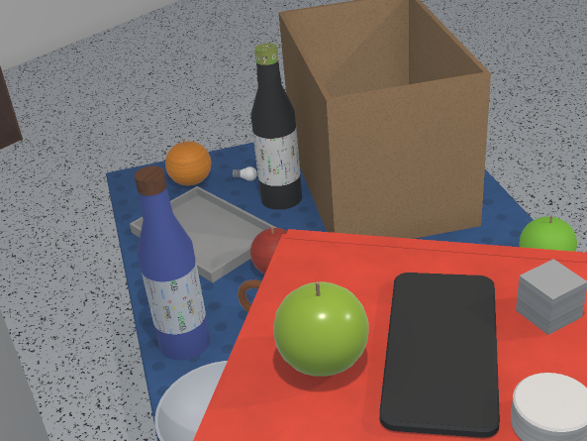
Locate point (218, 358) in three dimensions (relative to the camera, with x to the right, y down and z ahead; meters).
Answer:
(-0.086, 0.157, 0.947)

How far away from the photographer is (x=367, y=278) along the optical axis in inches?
25.16

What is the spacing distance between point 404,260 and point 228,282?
1.449ft

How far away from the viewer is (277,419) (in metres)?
0.529

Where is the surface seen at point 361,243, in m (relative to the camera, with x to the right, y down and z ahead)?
(0.055, 0.018, 0.677)

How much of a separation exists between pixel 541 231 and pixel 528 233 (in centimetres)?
1.8

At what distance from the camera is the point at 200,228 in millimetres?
1160

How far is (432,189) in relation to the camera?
106.8cm

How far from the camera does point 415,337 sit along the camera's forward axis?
0.569 metres

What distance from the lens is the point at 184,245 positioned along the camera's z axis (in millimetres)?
880

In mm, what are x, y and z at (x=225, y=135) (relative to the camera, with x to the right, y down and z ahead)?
(-234, -291, 2862)

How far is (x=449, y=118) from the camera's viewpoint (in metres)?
1.015

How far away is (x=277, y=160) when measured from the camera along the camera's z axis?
3.746 feet

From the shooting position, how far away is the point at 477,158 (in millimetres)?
1056

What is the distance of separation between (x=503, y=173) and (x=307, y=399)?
2091mm
